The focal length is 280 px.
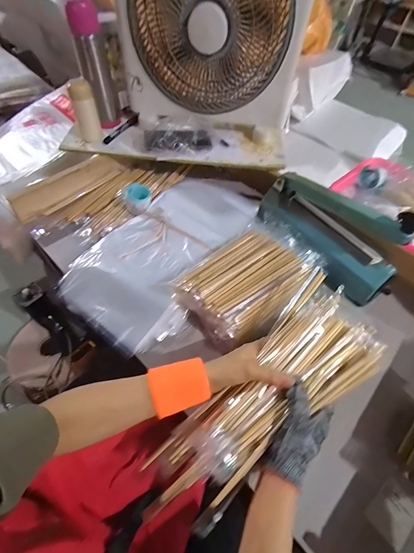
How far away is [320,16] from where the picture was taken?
1.162 m

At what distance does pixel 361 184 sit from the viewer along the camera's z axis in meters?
0.712

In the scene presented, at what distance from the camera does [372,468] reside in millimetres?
397

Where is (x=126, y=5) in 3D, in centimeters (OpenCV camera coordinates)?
(-16.0, -54.1, 56.2)

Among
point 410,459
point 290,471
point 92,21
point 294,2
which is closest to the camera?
point 290,471

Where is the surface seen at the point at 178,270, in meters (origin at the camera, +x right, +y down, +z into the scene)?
(-0.055, -0.013, 0.545)

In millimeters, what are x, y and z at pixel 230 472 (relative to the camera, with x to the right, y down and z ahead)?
(28, 236, 339)

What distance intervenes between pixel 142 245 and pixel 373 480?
53.1cm

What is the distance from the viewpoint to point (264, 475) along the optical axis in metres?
0.340

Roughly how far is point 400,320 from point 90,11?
34.81 inches

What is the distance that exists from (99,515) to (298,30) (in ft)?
2.976

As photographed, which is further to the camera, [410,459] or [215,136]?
[215,136]

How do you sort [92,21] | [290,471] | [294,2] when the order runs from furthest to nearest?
[92,21] → [294,2] → [290,471]

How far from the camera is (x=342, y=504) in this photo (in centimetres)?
37.8

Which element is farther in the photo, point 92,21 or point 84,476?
point 92,21

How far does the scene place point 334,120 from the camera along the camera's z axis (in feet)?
4.539

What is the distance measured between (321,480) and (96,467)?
32.5cm

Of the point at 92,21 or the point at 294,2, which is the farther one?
the point at 92,21

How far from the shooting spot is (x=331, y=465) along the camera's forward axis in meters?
0.404

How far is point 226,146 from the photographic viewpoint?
0.707 metres

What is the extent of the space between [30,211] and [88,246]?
0.168 m

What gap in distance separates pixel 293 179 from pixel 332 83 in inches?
43.52

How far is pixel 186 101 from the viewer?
0.712 metres
